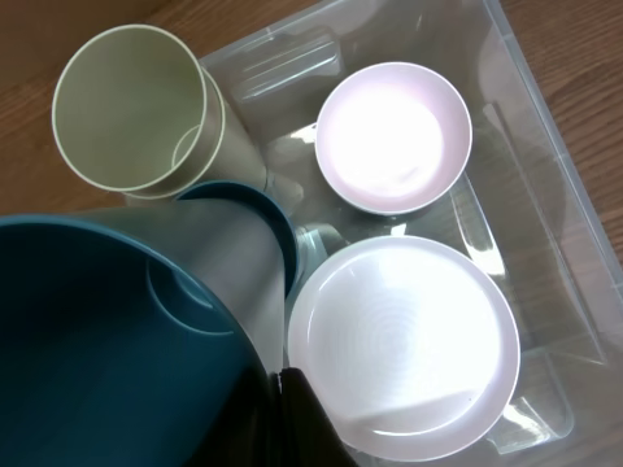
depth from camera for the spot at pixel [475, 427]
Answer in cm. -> 35.1
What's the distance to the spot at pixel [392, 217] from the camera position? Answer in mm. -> 402
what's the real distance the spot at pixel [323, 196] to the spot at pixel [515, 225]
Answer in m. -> 0.170
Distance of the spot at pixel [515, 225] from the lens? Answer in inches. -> 14.9
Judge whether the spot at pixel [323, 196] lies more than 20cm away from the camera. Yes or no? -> yes
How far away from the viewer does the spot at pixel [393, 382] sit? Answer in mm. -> 373
